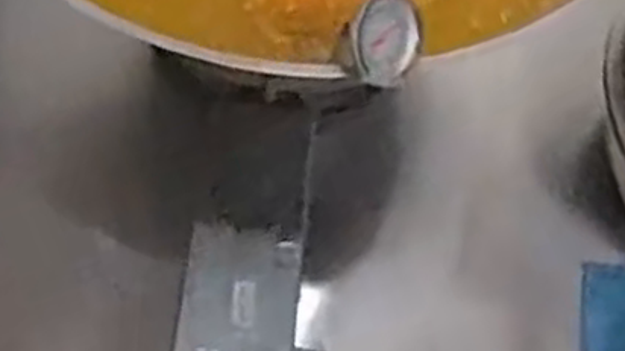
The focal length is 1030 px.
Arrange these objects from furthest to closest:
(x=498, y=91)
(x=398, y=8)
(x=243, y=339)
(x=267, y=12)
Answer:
(x=498, y=91), (x=243, y=339), (x=267, y=12), (x=398, y=8)

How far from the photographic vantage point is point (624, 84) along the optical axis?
799mm

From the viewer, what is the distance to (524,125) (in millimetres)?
1105

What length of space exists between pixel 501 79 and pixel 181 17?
0.539m

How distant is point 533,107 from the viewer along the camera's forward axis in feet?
3.587

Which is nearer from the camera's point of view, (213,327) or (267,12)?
(267,12)

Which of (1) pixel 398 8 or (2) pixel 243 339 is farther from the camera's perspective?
(2) pixel 243 339

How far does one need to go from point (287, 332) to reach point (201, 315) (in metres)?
0.062

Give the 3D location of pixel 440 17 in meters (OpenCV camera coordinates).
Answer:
(0.081, -0.099, 0.652)

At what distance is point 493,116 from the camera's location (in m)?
1.109

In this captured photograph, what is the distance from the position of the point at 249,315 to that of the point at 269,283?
2.8 cm

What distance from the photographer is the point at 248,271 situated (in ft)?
2.453

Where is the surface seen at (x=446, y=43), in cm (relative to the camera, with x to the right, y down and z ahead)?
(8.4, -8.2, 64.6)

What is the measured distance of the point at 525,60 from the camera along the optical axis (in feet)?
3.527

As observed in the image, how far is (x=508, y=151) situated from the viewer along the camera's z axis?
3.661ft

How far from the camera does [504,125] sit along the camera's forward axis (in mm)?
1108

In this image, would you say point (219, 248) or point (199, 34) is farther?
point (219, 248)

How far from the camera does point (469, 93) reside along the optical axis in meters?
1.105

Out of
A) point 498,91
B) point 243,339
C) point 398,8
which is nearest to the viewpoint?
point 398,8

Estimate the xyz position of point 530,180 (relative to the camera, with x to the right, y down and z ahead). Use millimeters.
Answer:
(234, 5, 1114)

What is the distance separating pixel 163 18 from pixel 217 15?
0.033 meters

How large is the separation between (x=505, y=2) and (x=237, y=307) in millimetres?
280
